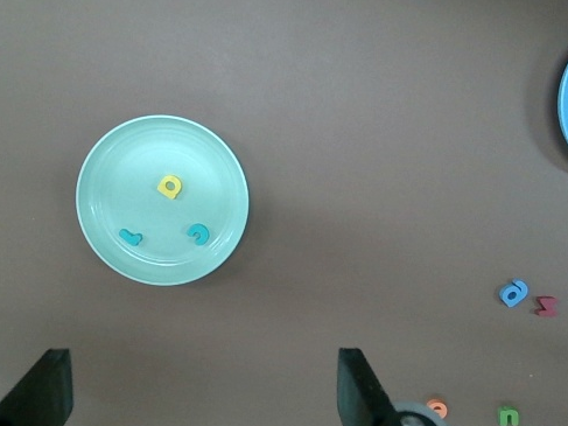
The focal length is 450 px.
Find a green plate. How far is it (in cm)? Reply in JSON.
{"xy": [162, 193], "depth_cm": 53.1}
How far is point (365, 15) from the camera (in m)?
0.509
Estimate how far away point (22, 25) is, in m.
0.509
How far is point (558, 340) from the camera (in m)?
0.568
